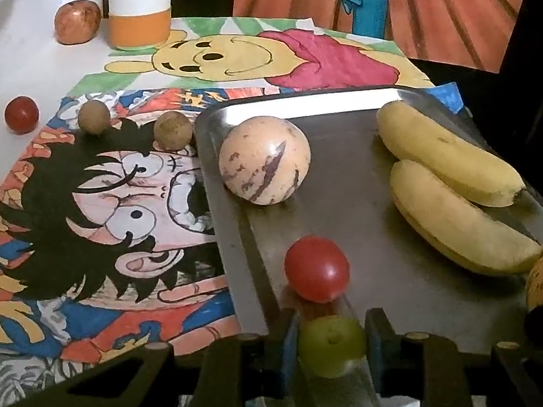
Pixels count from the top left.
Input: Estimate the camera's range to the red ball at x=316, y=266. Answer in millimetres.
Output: 185 millimetres
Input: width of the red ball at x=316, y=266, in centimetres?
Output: 3 centimetres
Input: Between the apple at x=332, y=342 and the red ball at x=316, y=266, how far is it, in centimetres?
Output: 5 centimetres
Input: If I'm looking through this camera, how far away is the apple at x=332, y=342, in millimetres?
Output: 146 millimetres
